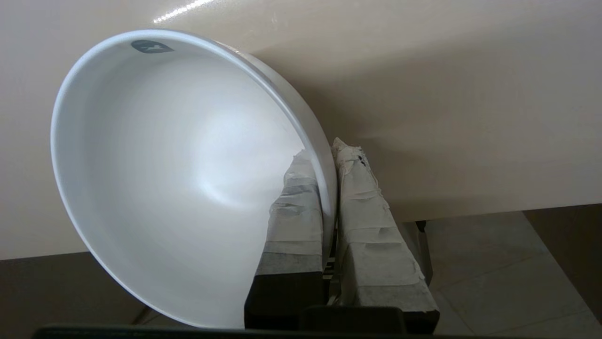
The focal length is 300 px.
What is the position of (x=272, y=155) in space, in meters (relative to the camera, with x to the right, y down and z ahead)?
(-0.015, -0.008, 0.153)

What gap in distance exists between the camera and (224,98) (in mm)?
139

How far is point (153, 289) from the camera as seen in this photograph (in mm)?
138

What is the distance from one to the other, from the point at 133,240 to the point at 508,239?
52.12 inches

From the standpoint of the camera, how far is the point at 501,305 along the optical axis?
4.048 feet

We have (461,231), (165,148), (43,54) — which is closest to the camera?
(165,148)

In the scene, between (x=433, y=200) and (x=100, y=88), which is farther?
(x=433, y=200)

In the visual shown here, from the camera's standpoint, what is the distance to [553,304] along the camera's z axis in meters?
1.201

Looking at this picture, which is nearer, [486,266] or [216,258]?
[216,258]

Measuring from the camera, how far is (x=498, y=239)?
1.137 m

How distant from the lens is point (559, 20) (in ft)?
0.418

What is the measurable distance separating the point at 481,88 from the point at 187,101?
14.0cm

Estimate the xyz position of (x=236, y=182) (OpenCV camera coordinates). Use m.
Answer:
(-0.035, 0.005, 0.161)

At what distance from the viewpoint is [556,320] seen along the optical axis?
123.0 centimetres

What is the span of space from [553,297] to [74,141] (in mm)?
1601

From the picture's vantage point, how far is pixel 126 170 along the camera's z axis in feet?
0.458

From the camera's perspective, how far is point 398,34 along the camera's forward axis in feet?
0.464

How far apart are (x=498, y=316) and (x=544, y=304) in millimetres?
176

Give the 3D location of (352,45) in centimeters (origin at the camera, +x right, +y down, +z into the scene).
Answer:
(2.4, -6.2, 14.8)

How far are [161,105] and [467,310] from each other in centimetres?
147.2

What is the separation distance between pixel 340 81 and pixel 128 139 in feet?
0.348

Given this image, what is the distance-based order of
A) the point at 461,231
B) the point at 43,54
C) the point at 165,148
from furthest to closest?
the point at 461,231 → the point at 43,54 → the point at 165,148

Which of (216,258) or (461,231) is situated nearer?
(216,258)
